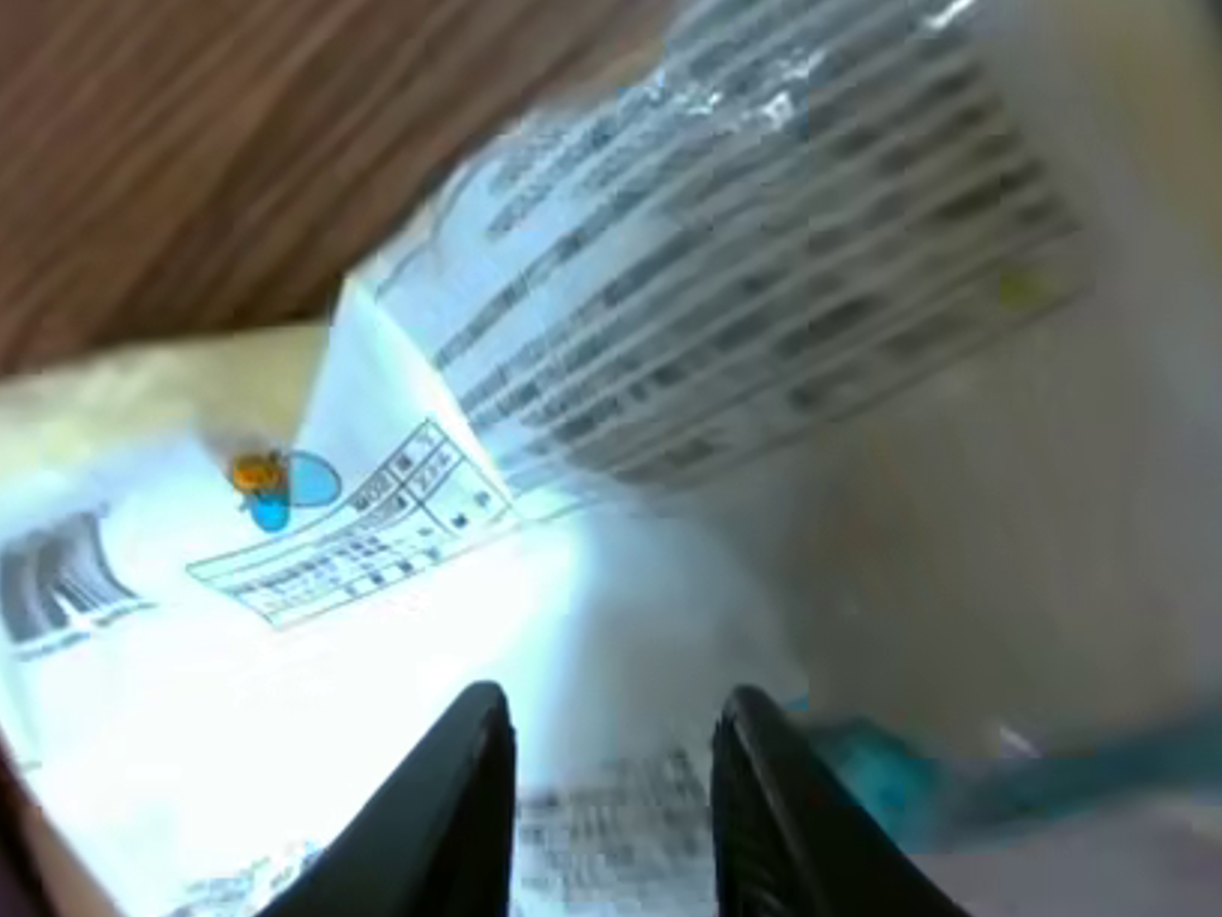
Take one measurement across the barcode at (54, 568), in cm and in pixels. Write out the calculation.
True size ≈ 1.3 cm
Edge pixels: (40, 531), (74, 618)
Size in pixels = √((74 − 40)² + (618 − 531)²) = 93 px
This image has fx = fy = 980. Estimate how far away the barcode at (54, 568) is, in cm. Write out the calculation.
Distance from the camera = focal length × true size ÷ size in pixels = 980 × 1.3 ÷ 93 = 13.7 cm
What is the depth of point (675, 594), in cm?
13.4
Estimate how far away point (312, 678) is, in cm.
14.4
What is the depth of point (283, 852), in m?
0.150
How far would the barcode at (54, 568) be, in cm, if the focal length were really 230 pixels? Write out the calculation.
Distance from the camera = focal length × true size ÷ size in pixels = 230 × 1.3 ÷ 93 = 3.2 cm
